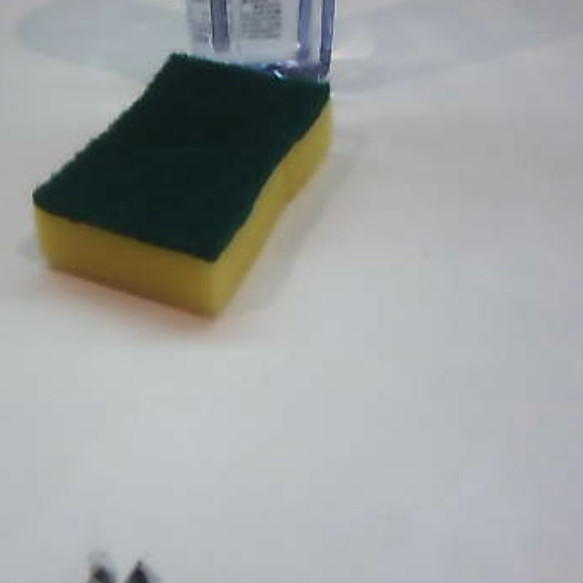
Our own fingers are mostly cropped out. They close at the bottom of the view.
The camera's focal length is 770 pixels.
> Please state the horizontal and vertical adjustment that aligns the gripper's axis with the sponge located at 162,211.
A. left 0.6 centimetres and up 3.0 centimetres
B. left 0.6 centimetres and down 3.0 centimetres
B
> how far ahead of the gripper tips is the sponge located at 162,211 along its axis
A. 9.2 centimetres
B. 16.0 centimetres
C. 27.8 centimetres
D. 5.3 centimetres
B
